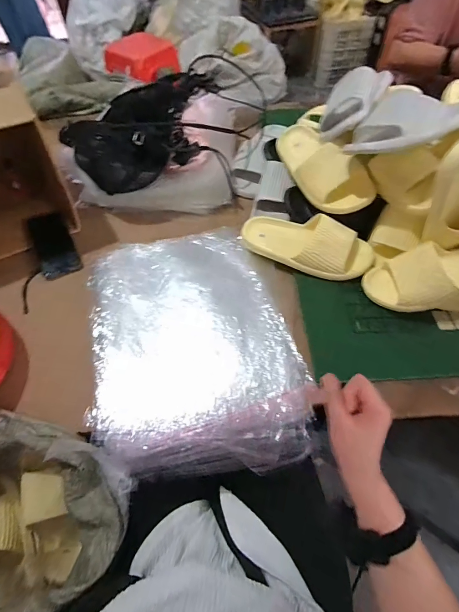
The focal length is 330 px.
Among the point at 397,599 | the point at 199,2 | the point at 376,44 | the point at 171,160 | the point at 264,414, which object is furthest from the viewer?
the point at 199,2

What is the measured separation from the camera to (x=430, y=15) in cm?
106.8

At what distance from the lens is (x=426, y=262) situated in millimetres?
559

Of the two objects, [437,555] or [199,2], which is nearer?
[437,555]

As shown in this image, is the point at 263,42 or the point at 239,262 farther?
the point at 263,42

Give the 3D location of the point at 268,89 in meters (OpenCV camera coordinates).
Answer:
(0.286, -1.591, 2.434)

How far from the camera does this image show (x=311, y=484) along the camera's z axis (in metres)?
0.537

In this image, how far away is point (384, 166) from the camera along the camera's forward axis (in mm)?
605

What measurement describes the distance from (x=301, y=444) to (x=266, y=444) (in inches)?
2.30

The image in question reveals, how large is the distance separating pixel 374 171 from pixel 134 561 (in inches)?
30.09

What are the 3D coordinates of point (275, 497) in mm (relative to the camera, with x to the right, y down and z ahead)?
(75, 314, 544)

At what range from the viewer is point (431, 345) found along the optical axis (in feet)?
1.966

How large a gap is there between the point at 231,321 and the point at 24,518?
1.533 ft

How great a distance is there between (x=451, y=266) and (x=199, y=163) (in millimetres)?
583

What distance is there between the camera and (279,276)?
25.72 inches

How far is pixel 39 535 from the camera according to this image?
570 millimetres

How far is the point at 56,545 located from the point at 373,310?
2.284 ft

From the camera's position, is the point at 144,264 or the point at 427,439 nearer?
the point at 144,264

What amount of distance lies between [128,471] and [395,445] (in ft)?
3.748

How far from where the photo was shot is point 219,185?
2.557 ft

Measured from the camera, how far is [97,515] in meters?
0.486

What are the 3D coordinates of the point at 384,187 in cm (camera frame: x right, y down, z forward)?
(28.7, -21.8, 61.4)

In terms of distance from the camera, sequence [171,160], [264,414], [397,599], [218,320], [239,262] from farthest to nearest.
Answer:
[171,160], [239,262], [218,320], [264,414], [397,599]
